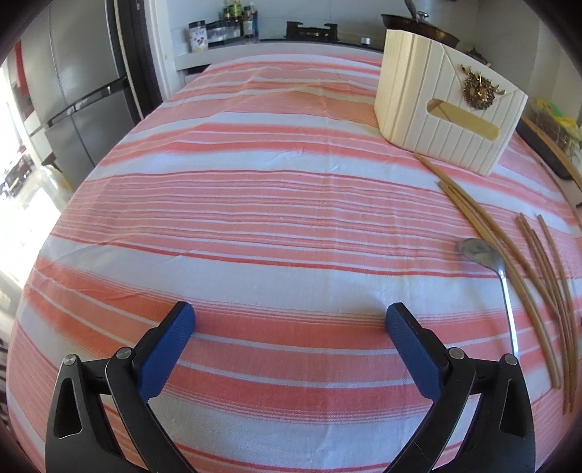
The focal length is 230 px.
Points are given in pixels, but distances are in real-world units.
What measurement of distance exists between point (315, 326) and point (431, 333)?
0.06 m

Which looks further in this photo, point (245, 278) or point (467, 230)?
point (467, 230)

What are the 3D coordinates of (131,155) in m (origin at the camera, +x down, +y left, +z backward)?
(-0.096, 0.186, -0.204)

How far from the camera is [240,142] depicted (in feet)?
0.66

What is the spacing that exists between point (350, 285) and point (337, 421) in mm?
72

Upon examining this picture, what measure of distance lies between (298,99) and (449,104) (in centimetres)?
19.4

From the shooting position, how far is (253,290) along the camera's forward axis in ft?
0.38

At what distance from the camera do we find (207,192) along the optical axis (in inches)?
6.31

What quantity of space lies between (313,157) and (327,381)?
16.5 cm

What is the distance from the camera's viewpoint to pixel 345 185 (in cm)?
16.5

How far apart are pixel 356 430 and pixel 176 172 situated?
22.4 centimetres

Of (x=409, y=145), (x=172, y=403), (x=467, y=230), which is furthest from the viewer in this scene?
(x=409, y=145)

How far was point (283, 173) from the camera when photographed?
17.1 centimetres

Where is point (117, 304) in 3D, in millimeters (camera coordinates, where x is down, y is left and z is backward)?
(42, 108, -106)

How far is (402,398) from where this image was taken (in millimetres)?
80

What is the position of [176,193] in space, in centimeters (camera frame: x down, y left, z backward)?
(-3.4, 9.0, -16.1)

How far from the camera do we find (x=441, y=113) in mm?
160

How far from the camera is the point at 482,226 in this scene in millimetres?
140

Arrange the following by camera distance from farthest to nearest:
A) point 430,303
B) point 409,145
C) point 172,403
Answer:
point 409,145, point 430,303, point 172,403

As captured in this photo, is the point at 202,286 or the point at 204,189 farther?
the point at 204,189

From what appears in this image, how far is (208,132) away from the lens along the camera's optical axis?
0.704 feet

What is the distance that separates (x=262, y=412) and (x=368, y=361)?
56 mm

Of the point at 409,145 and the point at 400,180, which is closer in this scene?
the point at 400,180
